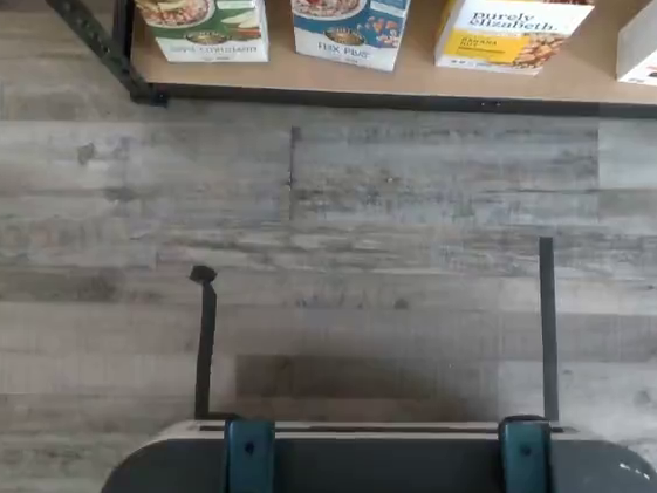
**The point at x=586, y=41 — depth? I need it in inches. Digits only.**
35.7

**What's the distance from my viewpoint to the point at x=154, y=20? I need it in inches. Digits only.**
30.7

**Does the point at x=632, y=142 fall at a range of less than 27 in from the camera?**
No.

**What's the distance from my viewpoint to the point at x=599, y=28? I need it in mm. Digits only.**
907

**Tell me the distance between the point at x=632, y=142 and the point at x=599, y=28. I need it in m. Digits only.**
0.167

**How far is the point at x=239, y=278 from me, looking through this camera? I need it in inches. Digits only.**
37.8

